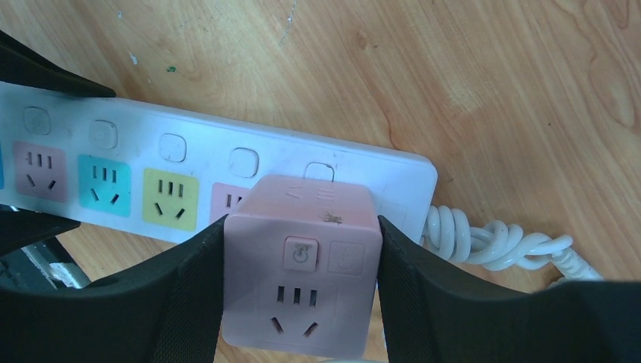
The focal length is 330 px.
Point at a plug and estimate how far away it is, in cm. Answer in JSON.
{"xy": [303, 238], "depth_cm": 11.8}
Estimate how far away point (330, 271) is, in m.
0.120
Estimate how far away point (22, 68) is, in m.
0.145
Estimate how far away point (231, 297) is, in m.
0.124
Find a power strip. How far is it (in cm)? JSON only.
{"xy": [128, 165], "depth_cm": 18.5}
